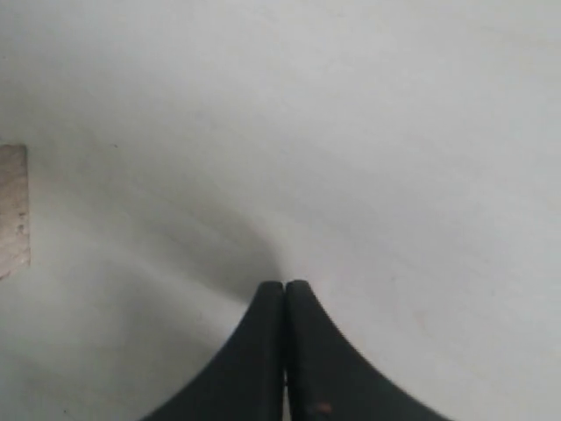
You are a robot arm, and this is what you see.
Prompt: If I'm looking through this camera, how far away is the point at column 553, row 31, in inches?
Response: From the lens, the point at column 553, row 31 is about 4.1 in away.

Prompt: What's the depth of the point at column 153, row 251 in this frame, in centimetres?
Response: The point at column 153, row 251 lies at roughly 15.1 cm from the camera.

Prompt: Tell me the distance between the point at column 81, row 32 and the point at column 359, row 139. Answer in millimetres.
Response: In the real scene, the point at column 81, row 32 and the point at column 359, row 139 are separated by 103 mm, point to point.

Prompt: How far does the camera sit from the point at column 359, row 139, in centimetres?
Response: From the viewpoint of this photo, the point at column 359, row 139 is 12.2 cm away.

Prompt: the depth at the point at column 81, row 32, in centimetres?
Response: From the viewpoint of this photo, the point at column 81, row 32 is 15.0 cm away.

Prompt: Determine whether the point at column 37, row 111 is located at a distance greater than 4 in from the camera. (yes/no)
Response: yes

